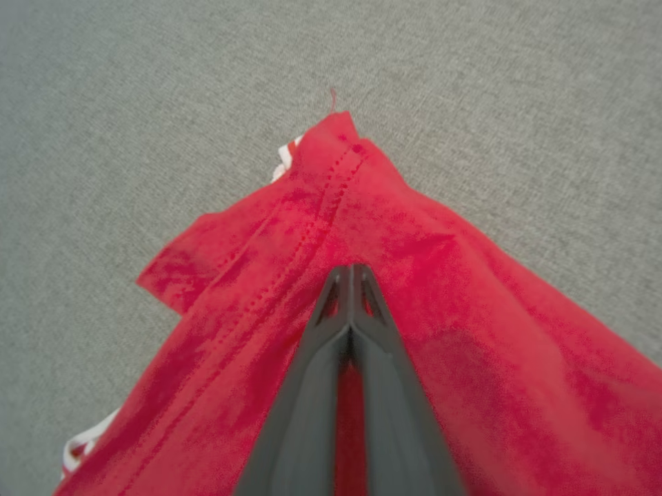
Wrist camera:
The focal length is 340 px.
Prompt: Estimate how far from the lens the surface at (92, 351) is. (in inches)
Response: 5.4 inches

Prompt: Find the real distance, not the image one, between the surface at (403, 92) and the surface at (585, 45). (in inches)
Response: 2.7 inches

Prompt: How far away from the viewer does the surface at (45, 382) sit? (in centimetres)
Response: 14.3 centimetres

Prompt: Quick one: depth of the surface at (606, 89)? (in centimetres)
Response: 11.4 centimetres

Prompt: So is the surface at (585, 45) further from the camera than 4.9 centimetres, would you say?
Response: yes

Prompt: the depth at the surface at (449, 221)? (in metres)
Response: 0.099 metres

